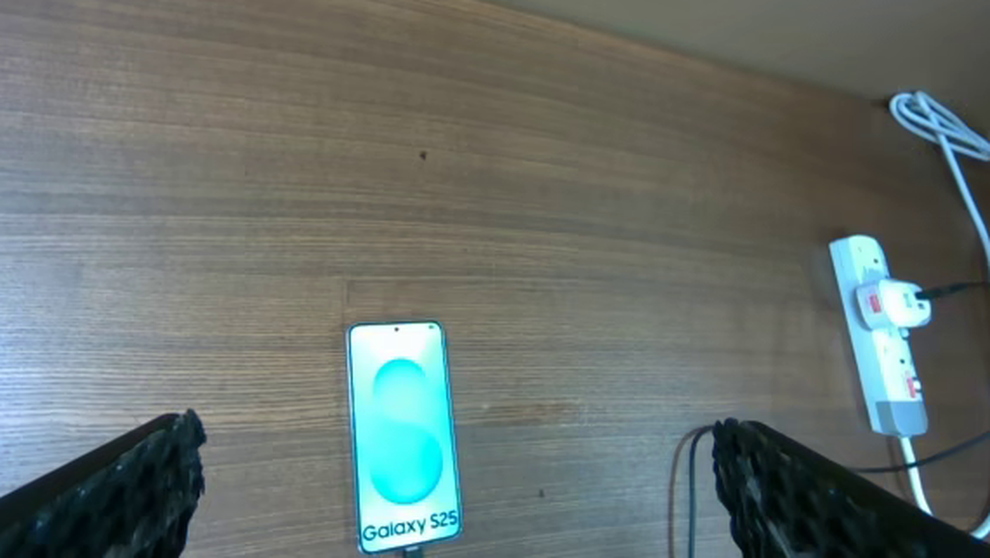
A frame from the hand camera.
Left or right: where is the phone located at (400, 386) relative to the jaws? Left
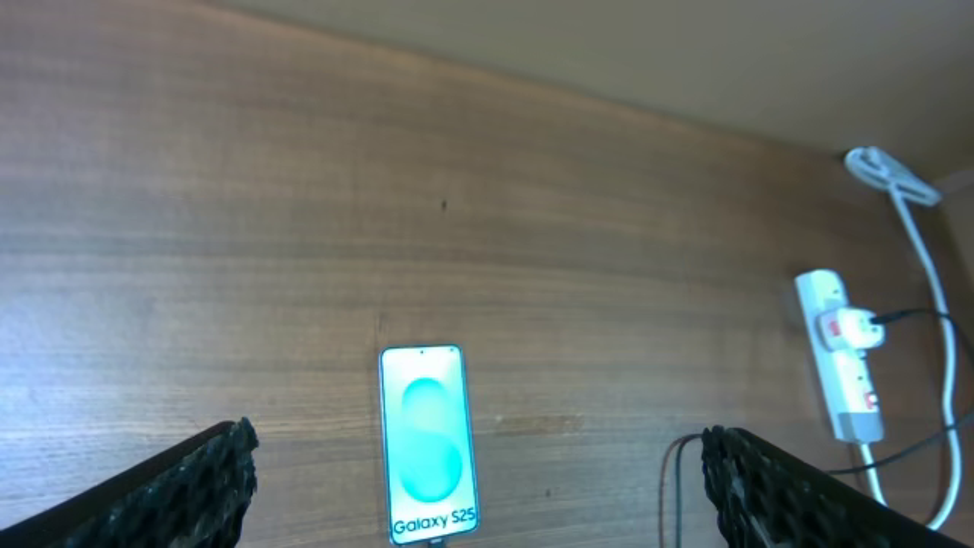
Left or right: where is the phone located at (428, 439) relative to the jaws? Left
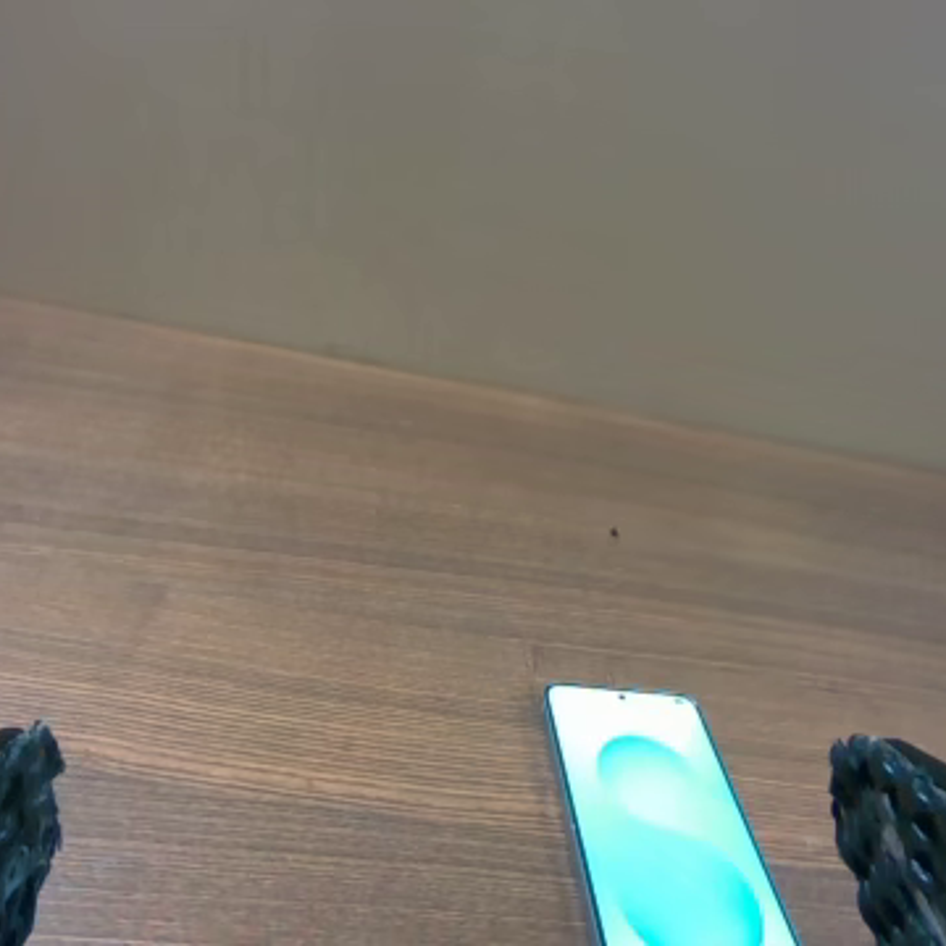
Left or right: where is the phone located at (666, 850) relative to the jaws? Right
